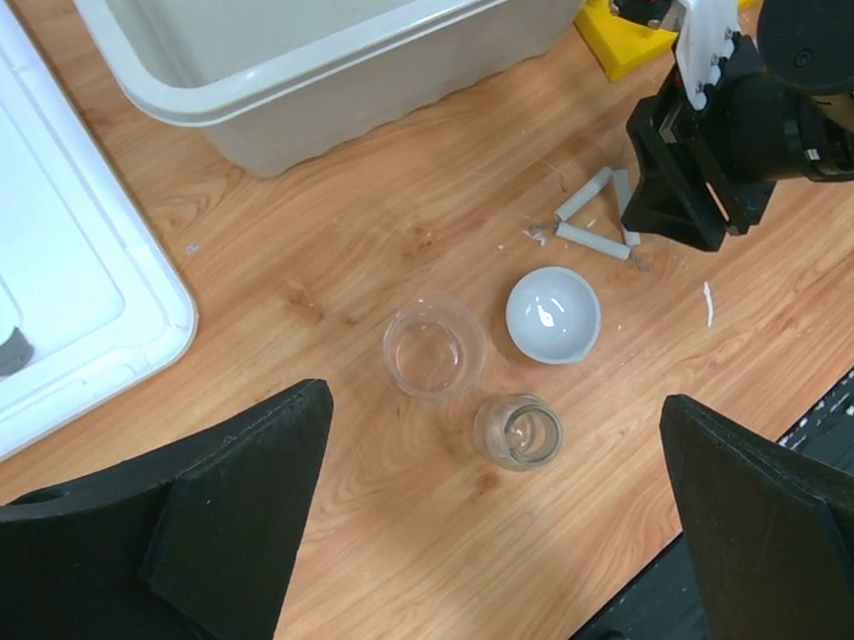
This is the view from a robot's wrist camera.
Prompt: The gripper needs to line up with the white plastic tray at (43, 260); what side-to-side move does that take? Answer in metres. Number only. Count right as positive.
Response: -0.283

Prompt: How far should I advance the hand so its fingertips are level with the white plastic tray at (43, 260)? Answer in metres. Number only.
Response: 0.171

